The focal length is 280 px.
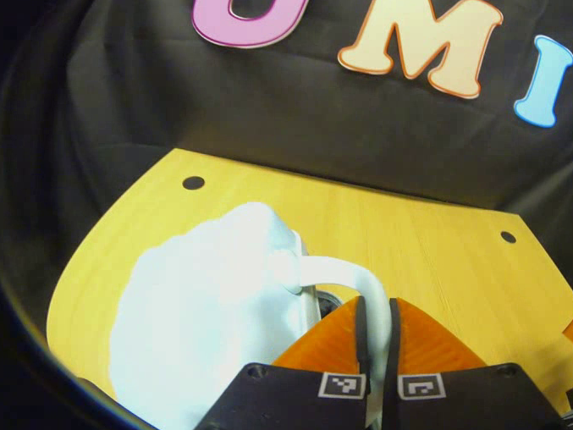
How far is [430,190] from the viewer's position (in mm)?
639

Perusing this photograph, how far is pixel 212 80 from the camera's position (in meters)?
0.536

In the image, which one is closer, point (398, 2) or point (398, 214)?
point (398, 2)

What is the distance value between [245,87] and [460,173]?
1.903 feet

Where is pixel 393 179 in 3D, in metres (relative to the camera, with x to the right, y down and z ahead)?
(0.265, -0.102, 0.634)

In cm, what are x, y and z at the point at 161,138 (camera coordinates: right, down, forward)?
(-37.5, -22.2, 69.0)

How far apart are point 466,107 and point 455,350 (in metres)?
0.601

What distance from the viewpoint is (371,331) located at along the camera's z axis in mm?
110

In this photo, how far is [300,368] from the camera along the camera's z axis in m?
0.084

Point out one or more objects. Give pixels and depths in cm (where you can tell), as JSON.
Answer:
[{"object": "suitcase handle", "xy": [349, 277]}, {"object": "wooden table", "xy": [433, 258], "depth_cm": 48.5}]

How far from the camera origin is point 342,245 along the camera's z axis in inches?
20.04

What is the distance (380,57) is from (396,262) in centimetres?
46.4

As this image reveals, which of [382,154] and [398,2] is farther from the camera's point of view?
[382,154]

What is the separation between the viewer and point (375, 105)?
0.502 m

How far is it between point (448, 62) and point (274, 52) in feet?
1.197

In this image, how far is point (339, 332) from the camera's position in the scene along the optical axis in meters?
0.106

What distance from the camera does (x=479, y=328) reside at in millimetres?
349
